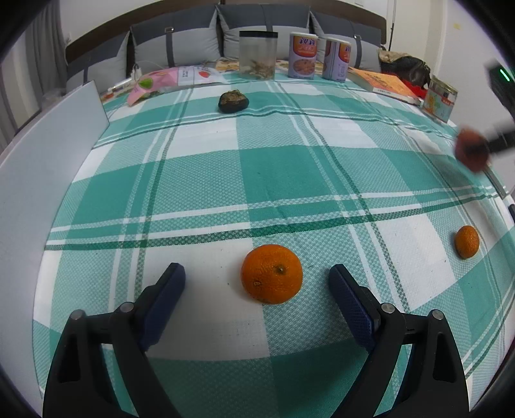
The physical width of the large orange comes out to 3cm.
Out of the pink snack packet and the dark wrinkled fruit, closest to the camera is the dark wrinkled fruit.
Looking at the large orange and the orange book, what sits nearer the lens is the large orange.
